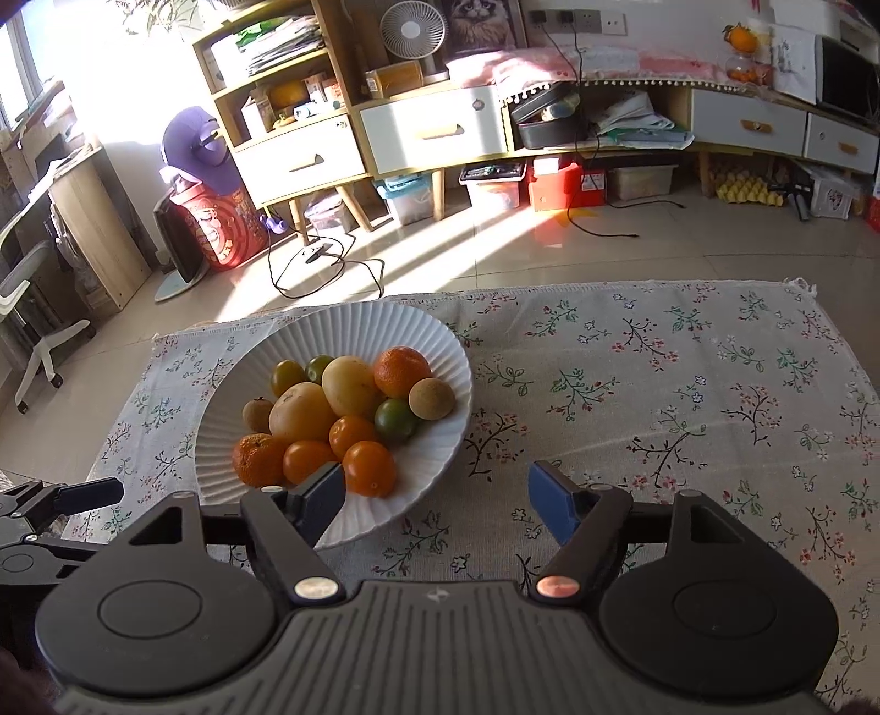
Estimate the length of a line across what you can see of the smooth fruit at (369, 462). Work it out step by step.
Actual span ≈ 3.1 cm
Edges: (369, 441), (369, 496)
Span in the image = 496 - 441 = 55 px
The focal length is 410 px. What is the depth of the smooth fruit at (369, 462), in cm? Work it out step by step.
Distance from the camera = focal length × actual span / span in the image = 410 × 3.1 / 55 = 23.1 cm
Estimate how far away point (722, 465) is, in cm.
21.4
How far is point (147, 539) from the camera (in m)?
0.062
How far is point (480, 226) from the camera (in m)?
1.110
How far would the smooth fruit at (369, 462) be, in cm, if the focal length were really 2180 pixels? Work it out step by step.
Distance from the camera = focal length × actual span / span in the image = 2180 × 3.1 / 55 = 122.9 cm
